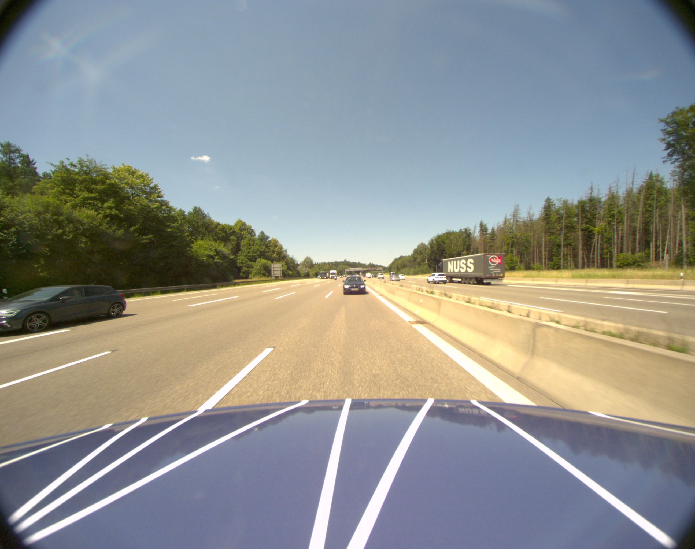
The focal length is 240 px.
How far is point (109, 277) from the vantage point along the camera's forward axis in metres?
24.0

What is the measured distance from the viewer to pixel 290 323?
8643 mm

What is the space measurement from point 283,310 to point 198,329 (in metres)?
4.22

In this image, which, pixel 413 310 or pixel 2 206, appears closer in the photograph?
pixel 413 310

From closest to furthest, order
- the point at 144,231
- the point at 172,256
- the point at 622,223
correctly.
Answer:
1. the point at 144,231
2. the point at 172,256
3. the point at 622,223

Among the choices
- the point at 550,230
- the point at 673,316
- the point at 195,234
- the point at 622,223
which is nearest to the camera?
the point at 673,316

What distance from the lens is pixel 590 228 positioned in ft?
189

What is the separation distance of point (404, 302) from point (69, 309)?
1263cm

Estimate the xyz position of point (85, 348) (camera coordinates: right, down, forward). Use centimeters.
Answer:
(-672, 181, 622)

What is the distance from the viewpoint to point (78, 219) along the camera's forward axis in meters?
21.0

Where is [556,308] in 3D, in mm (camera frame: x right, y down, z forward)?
(9575, 1446, 11270)

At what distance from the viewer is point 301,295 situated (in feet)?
66.4

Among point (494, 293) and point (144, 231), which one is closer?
point (494, 293)

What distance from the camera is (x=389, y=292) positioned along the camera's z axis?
15.4 meters

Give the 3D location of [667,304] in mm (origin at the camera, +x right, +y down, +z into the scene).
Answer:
(15892, 1349, 12160)

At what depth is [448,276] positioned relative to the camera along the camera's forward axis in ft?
111

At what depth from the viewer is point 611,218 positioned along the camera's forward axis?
60052 millimetres

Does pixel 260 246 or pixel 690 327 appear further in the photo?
pixel 260 246

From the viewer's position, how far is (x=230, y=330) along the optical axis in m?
7.85

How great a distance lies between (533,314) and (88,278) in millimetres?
34363

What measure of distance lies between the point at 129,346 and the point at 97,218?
24.0 m

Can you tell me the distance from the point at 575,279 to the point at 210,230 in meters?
70.8

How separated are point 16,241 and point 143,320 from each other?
17975 millimetres
